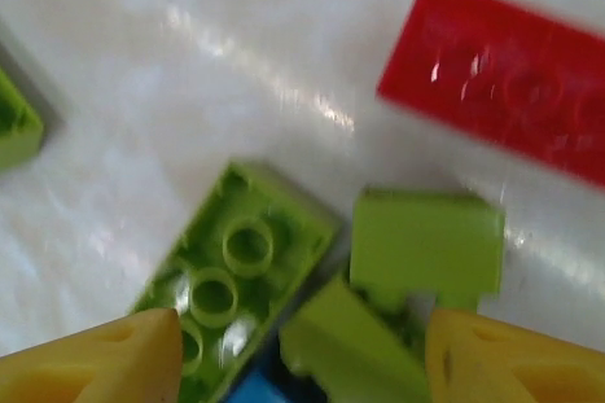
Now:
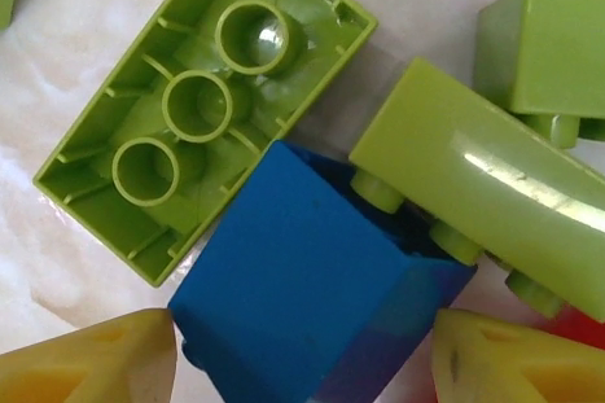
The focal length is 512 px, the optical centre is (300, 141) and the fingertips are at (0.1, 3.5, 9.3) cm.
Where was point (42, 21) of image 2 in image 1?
[58, 156]
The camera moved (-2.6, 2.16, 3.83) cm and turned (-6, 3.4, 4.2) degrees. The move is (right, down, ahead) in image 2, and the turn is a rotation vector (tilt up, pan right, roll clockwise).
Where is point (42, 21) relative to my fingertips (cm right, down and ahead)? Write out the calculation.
Same point in image 1: (58, 156)
Lens distortion: small
With the camera's turn undone = (58, 156) rotated by (6, -3.4, -4.2) degrees = (19, 121)
Disparity in y = 121 - 21 = 100 px
Pixels from centre = 121 - 141 = -20 px
Depth = (focal length · move down - pixels from centre · move ahead) / disparity = (512 · 2.16 - (-20) · 3.83) / 100 = (1105.92 - (-76.6)) / 100 = 1182.52 / 100 = 11.8 cm
Right of the camera = (x - centre x) · depth / focal length = (42 - 300) · 11.8 / 512 = -5.9 cm
Down from the camera = (y - centre y) · depth / focal length = (21 - 141) · 11.8 / 512 = -2.8 cm
Offset = (right, down, depth) - fingertips = (-5.9, -2.8, 11.8) - (0.1, 3.5, 9.3) = (-6.0, -6.3, 2.5) cm
Between the fingers? no
